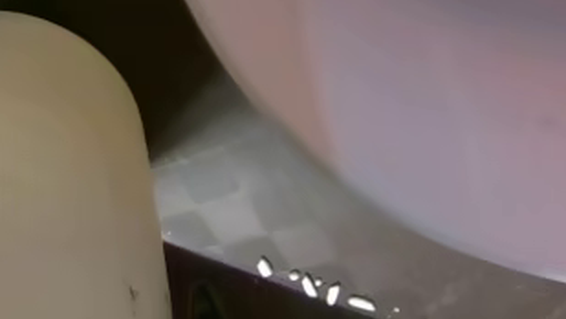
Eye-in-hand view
Input: What's the distance from my viewpoint to the point at [515, 286]? Report lengths in cm.
Output: 14.4
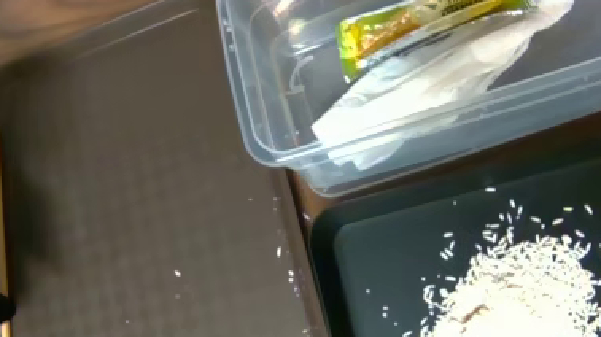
Input: What's the distance from my viewpoint to the point at [215, 306]? Report lengths in cm.
Output: 38.5
